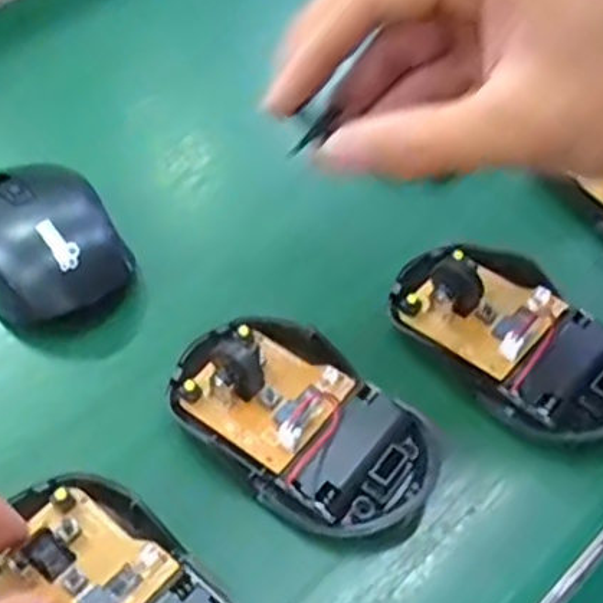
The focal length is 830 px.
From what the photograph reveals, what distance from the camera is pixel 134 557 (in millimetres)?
254

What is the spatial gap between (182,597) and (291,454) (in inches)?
2.37

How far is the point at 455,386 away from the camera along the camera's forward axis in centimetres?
30.2

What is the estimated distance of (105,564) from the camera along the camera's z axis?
25.3cm

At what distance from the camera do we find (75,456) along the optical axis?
0.296 metres

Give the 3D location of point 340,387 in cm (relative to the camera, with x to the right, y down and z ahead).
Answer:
(1.4, 3.1, 29.7)

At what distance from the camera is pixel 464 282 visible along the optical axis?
30.5 cm

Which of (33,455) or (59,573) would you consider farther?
(33,455)

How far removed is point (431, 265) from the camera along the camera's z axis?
334mm

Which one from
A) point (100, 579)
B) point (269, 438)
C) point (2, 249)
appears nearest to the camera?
point (100, 579)

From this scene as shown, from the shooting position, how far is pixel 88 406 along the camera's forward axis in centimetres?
30.8

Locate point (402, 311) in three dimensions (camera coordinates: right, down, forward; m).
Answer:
(0.038, 0.004, 0.316)

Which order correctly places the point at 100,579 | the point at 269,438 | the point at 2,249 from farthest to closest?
the point at 2,249, the point at 269,438, the point at 100,579

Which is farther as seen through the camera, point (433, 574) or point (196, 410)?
point (196, 410)

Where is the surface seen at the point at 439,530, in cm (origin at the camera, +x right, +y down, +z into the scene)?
(4.5, 7.4, 27.1)

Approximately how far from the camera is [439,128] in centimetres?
24.4

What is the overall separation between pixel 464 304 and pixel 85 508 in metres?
0.153

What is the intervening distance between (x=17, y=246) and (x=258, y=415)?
0.402 ft

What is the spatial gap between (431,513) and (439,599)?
28 millimetres

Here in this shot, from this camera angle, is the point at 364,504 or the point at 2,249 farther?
the point at 2,249

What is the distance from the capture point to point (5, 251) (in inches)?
12.85

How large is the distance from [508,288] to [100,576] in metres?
0.182

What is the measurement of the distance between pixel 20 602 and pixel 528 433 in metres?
0.172
